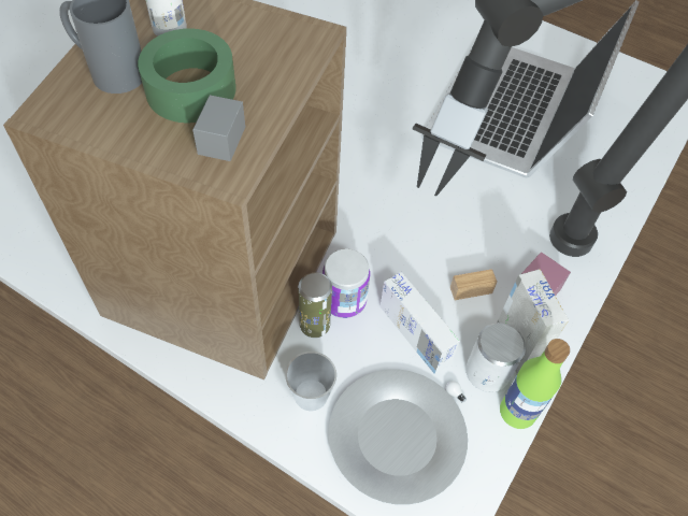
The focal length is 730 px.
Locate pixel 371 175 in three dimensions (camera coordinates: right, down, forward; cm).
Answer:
(5.4, -16.2, 144.3)

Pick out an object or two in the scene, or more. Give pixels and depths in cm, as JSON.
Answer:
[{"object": "can", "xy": [495, 357], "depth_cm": 111.7}, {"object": "laptop", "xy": [542, 103], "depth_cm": 154.8}, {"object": "box", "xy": [533, 313], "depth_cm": 110.5}, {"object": "bottle", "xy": [534, 386], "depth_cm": 105.1}]

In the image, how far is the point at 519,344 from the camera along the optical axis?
1131 millimetres

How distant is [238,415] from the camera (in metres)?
1.165

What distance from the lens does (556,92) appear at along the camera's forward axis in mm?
1568

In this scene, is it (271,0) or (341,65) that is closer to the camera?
(341,65)

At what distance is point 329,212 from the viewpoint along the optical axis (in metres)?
1.303

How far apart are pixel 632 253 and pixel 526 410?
4.585 feet

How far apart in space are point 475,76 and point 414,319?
15.96 inches

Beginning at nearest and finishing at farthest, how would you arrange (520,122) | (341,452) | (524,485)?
(341,452)
(520,122)
(524,485)

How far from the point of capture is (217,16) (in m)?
0.971

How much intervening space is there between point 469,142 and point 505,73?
25.85 inches

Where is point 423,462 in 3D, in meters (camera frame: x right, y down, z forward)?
(0.122, 0.316, 1.132)

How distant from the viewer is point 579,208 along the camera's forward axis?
50.15 inches

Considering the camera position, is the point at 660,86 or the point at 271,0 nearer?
the point at 660,86

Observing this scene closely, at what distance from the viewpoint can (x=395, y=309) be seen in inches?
48.30

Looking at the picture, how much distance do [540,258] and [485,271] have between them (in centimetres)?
9.6

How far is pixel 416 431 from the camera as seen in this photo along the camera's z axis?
45.63 inches
